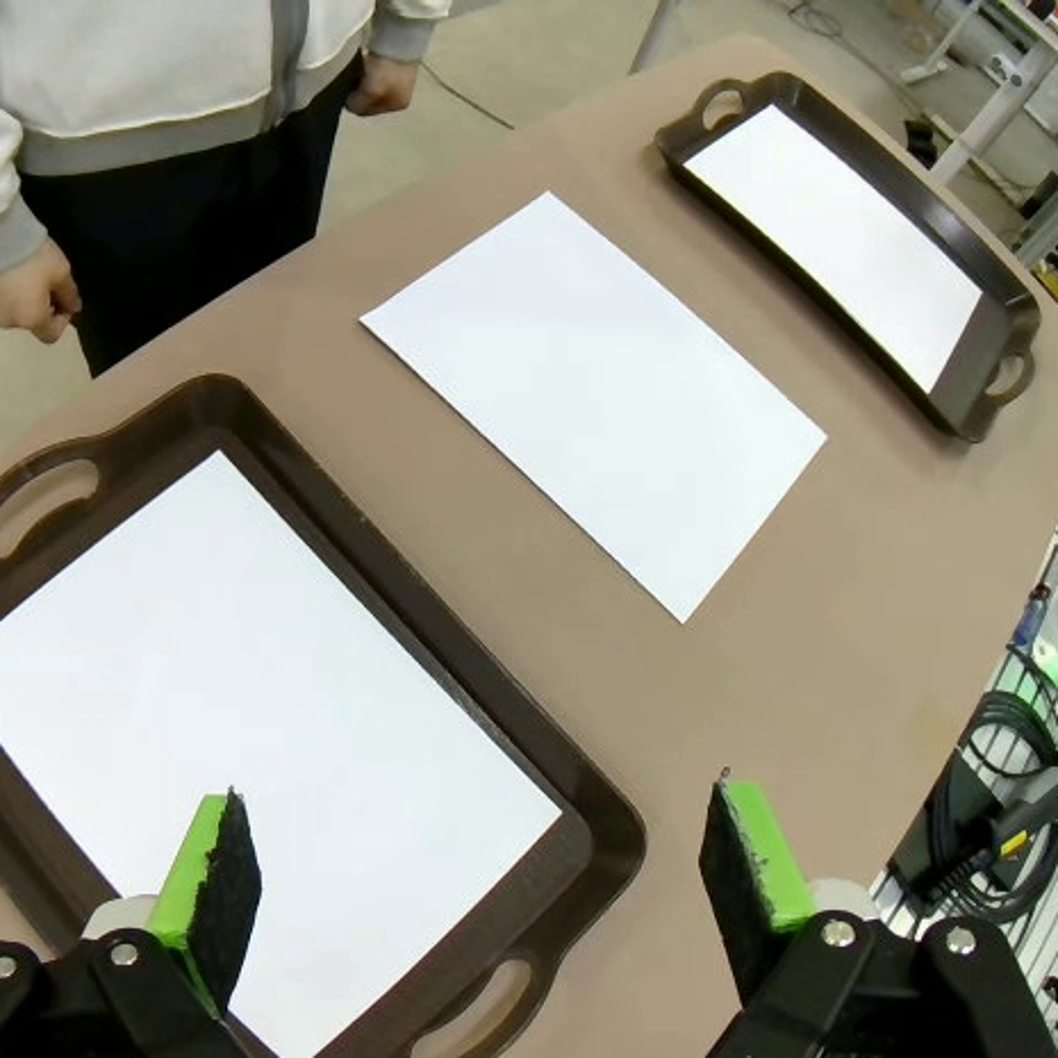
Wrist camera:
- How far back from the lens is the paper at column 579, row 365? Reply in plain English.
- The photo places the paper at column 579, row 365 at a depth of 56.6 centimeters.
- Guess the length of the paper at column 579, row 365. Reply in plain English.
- The object referred to as the paper at column 579, row 365 is roughly 29.5 centimeters long.
